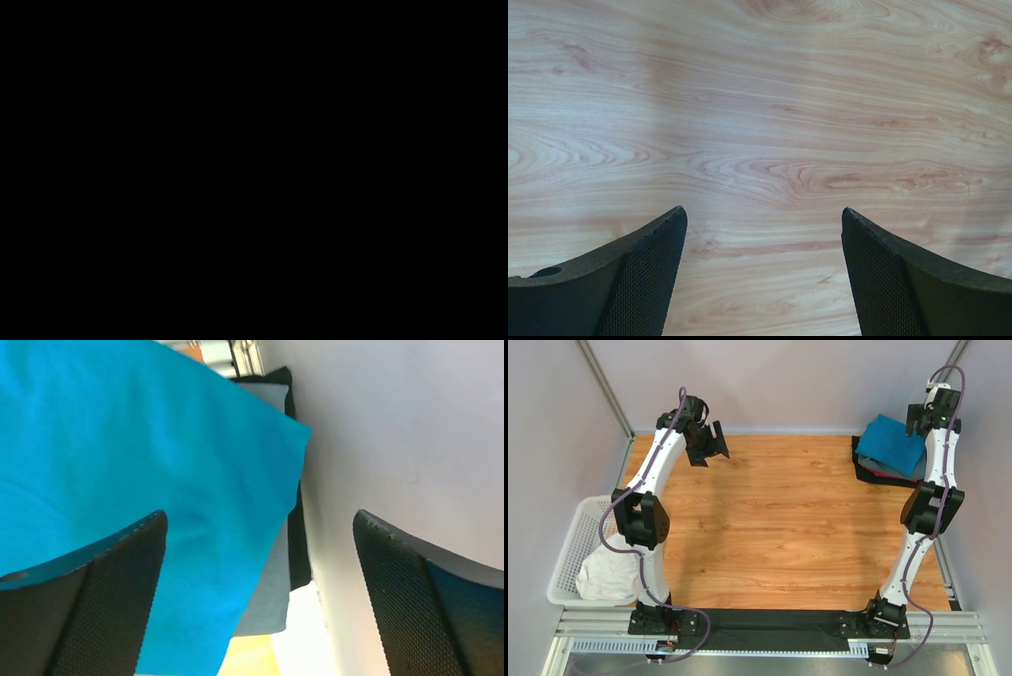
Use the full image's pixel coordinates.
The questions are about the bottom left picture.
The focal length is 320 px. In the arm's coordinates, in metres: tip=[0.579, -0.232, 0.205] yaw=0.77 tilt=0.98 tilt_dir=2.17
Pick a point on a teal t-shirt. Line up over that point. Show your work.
Teal t-shirt: pixel (125, 442)
Where the gripper would land: (240, 515)
Error right in the picture ≈ -0.069 m
Error up in the picture ≈ 0.043 m
Picture right, in the arm's axes = (cos(yaw), sin(yaw)) = (cos(0.77), sin(0.77)) = (0.718, 0.696)
Picture up, in the arm's axes = (-sin(yaw), cos(yaw)) = (-0.696, 0.718)
Move = error right · picture right + error up · picture up = -0.069 · (0.718, 0.696) + 0.043 · (-0.696, 0.718) = (-0.079, -0.017) m
New position = tip + move = (0.579, -0.232) + (-0.079, -0.017) = (0.500, -0.249) m
Length of the move = √((-0.079)² + (-0.017)²) = 0.081 m
Lined up before the move (within 0.02 m)? 0.081 ≥ 0.02, so no
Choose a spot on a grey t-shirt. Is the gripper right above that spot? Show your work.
Grey t-shirt: pixel (267, 601)
Where the gripper would land: (240, 515)
Error right in the picture ≈ 0.026 m
Error up in the picture ≈ -0.065 m
Picture right, in the arm's axes = (cos(yaw), sin(yaw)) = (cos(0.77), sin(0.77)) = (0.718, 0.696)
Picture up, in the arm's axes = (-sin(yaw), cos(yaw)) = (-0.696, 0.718)
Move = error right · picture right + error up · picture up = 0.026 · (0.718, 0.696) + (-0.065) · (-0.696, 0.718) = (0.064, -0.029) m
New position = tip + move = (0.579, -0.232) + (0.064, -0.029) = (0.643, -0.261) m
Length of the move = √(0.064² + (-0.029)²) = 0.070 m
Lined up (within 0.02 m)? 0.070 ≥ 0.02, so no
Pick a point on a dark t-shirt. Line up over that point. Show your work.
Dark t-shirt: pixel (298, 542)
Where the gripper would land: (240, 515)
Error right in the picture ≈ 0.079 m
Error up in the picture ≈ -0.032 m
Picture right, in the arm's axes = (cos(yaw), sin(yaw)) = (cos(0.77), sin(0.77)) = (0.718, 0.696)
Picture up, in the arm's axes = (-sin(yaw), cos(yaw)) = (-0.696, 0.718)
Move = error right · picture right + error up · picture up = 0.079 · (0.718, 0.696) + (-0.032) · (-0.696, 0.718) = (0.079, 0.032) m
New position = tip + move = (0.579, -0.232) + (0.079, 0.032) = (0.658, -0.200) m
Length of the move = √(0.079² + 0.032²) = 0.085 m
Lined up before the move (within 0.02 m)? 0.085 ≥ 0.02, so no
